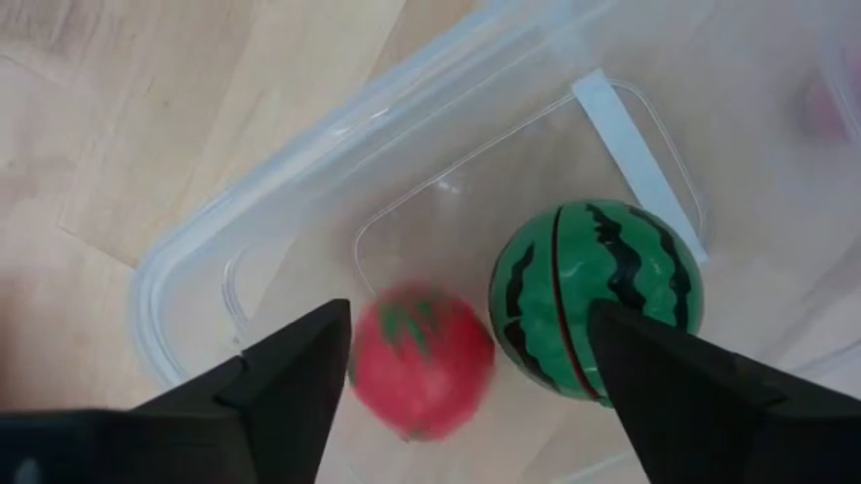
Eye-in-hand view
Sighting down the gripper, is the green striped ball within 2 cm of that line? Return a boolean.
false
